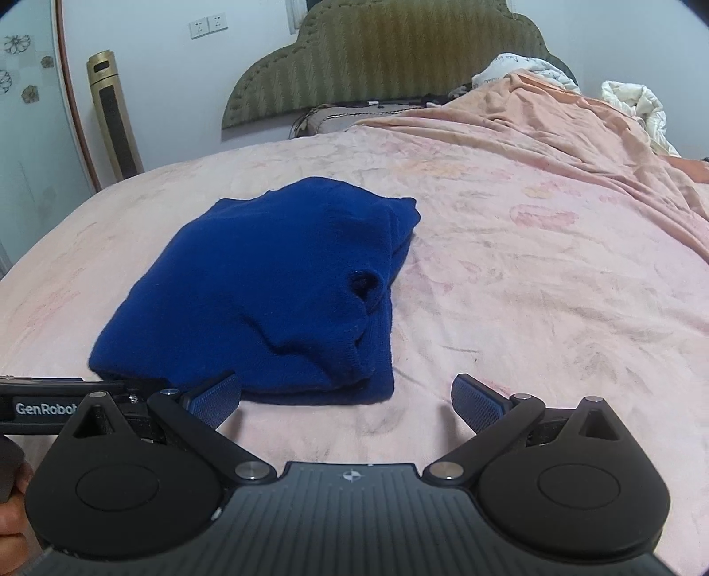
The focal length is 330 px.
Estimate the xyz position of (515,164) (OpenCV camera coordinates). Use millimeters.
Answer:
(246, -197, 417)

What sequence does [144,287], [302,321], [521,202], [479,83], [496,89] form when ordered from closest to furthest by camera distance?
[302,321] < [144,287] < [521,202] < [496,89] < [479,83]

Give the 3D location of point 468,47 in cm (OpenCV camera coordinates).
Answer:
(59.8, -125.0, 122.7)

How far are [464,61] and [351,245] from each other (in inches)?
64.99

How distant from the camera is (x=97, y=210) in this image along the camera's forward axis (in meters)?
0.543

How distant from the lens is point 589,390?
145mm

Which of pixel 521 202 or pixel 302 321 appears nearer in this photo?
pixel 302 321

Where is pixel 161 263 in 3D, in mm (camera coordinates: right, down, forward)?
(-155, -27, 239)

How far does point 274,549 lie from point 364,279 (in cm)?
16.4

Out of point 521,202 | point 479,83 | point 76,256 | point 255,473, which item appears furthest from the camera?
point 479,83

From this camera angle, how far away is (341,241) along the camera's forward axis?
0.236 metres

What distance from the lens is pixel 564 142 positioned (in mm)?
424

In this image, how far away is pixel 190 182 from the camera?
538mm

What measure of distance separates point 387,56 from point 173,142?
1.069 metres

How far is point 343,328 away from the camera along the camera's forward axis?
17.0 cm

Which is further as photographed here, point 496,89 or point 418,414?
point 496,89

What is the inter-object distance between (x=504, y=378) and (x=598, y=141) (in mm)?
591

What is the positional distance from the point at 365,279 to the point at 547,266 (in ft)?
0.518

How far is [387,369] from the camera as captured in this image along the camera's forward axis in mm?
163

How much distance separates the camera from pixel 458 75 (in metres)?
1.324

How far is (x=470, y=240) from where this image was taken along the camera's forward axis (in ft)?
0.910
